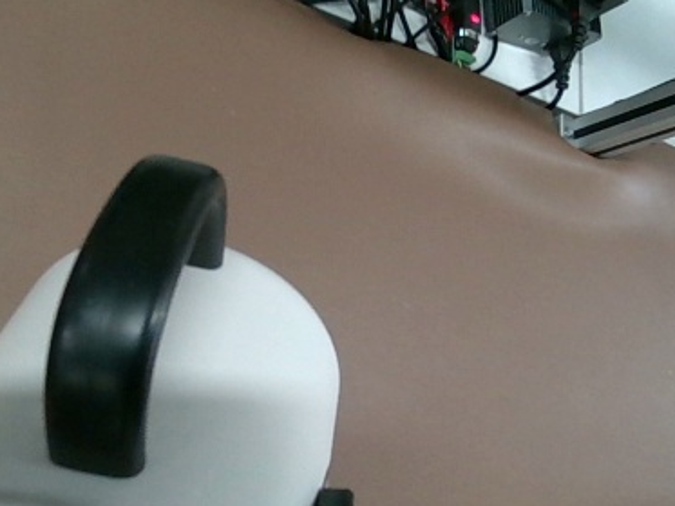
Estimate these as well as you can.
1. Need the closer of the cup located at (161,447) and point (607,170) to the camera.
The cup located at (161,447)
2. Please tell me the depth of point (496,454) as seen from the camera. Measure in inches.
24.9 inches
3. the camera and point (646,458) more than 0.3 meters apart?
Yep
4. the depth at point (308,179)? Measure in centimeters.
57.3 centimeters
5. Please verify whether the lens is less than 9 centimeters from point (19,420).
Nope
